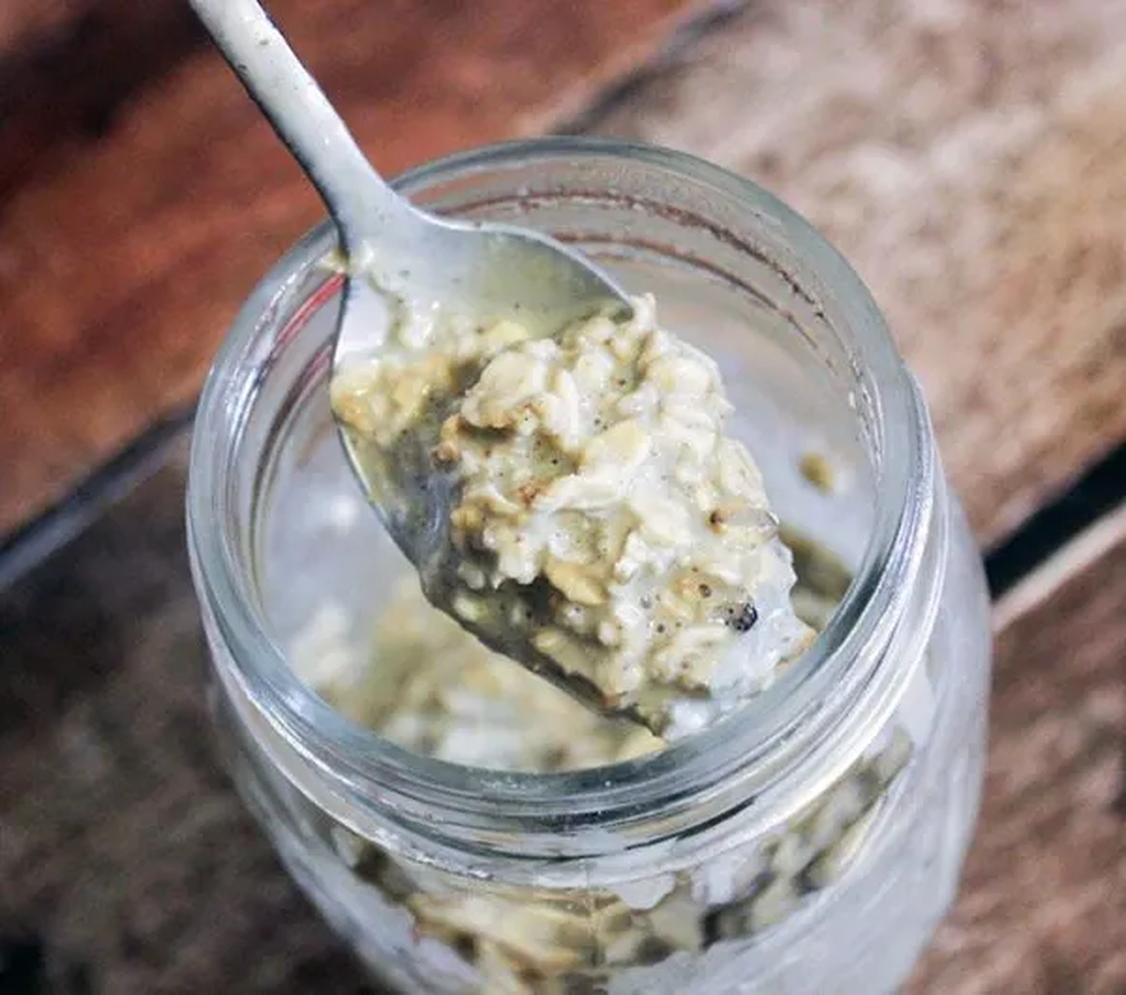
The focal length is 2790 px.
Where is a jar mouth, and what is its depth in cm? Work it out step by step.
Location: (650, 774)
Edges: (211, 616), (926, 515)
Size in the image = √((926 − 211)² + (616 − 515)²) = 722 px
True size ≈ 7.4 cm
Distance = focal length × true size ÷ size in the image = 2790 × 7.4 ÷ 722 = 28.6 cm
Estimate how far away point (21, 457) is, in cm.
39.0
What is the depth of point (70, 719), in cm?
37.8
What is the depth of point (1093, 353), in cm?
38.5
